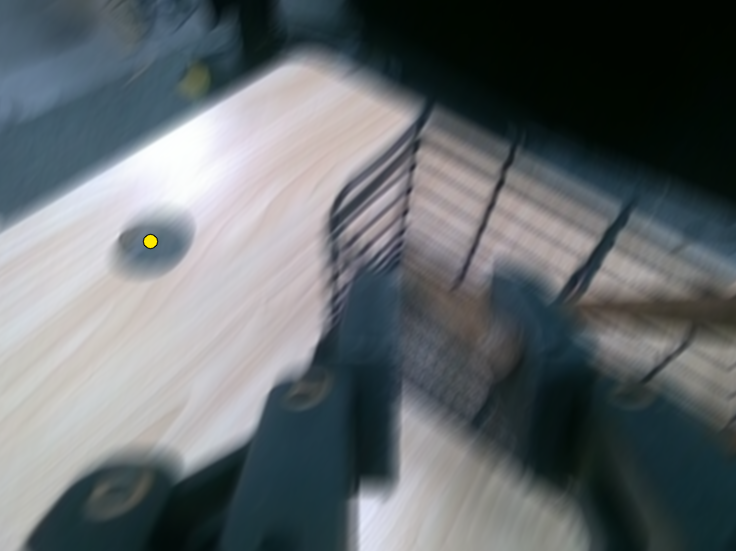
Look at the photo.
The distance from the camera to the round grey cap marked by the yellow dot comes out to 35cm.
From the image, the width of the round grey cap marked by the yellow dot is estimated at 5cm.
